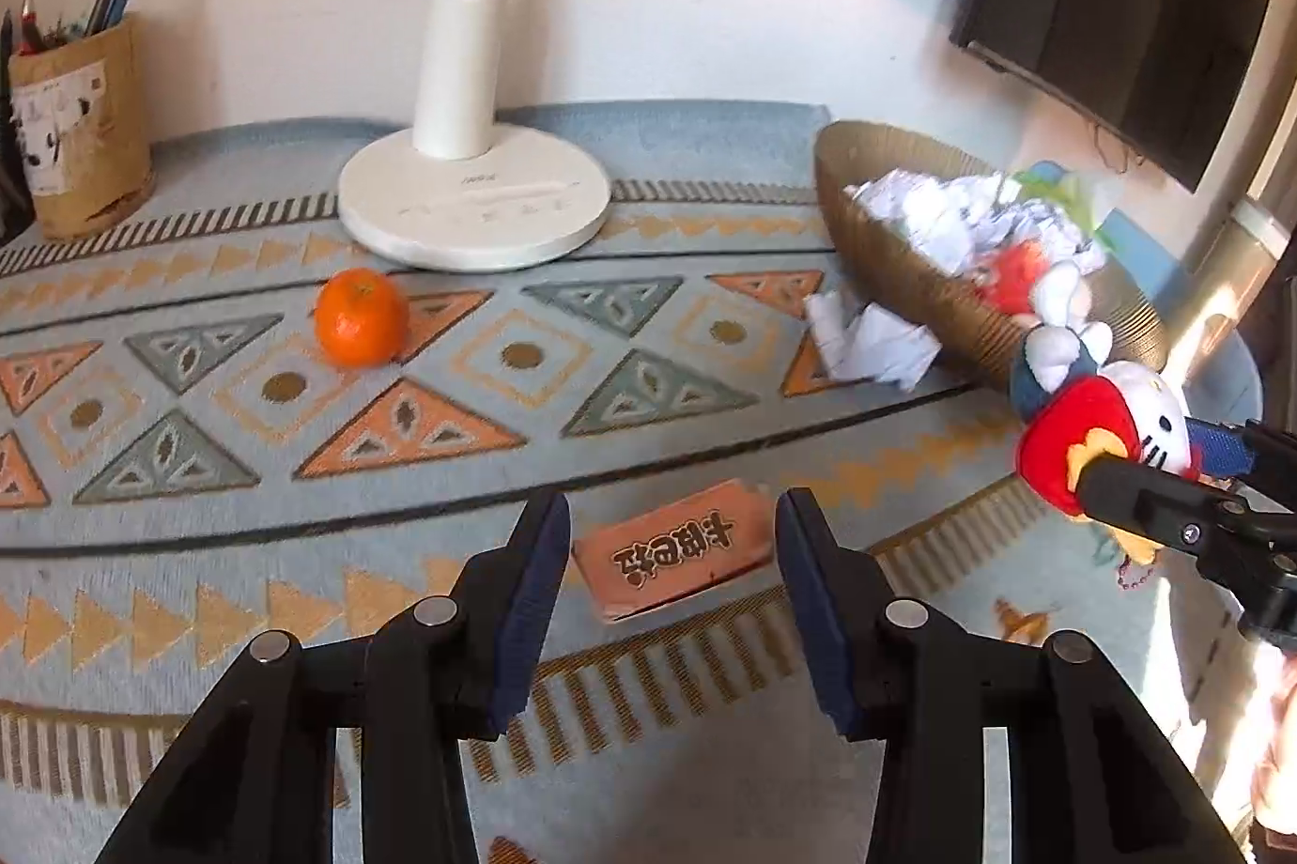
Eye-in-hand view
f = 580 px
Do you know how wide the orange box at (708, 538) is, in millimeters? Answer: 18
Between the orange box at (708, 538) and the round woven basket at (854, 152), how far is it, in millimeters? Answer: 338
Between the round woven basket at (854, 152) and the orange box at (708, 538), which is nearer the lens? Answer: orange box
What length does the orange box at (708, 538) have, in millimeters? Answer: 39
